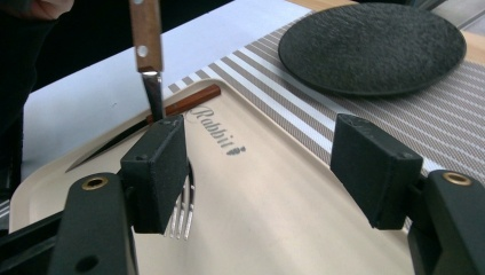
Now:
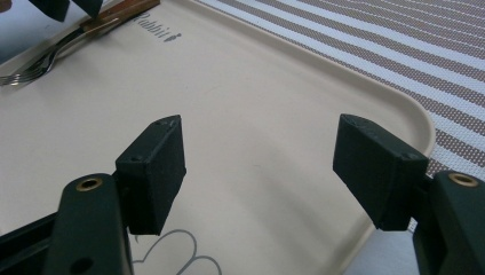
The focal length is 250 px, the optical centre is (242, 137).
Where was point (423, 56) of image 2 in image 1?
out of view
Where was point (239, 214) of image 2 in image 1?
out of view
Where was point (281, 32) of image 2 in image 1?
hidden
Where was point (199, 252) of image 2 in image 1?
out of view
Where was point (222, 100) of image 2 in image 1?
[289, 261]
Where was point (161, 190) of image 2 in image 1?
on the gripper
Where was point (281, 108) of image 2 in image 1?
out of view
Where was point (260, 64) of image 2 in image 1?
[334, 217]
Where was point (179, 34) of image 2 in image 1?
[243, 148]
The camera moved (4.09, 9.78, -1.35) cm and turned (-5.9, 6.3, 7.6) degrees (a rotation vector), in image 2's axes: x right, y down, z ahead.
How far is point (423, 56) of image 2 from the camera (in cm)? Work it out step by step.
Same point in image 1: out of view, so can't triangulate
Depth ~ 19.8 cm
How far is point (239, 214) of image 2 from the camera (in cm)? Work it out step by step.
Same point in image 1: out of view, so can't triangulate
Depth ~ 15.1 cm
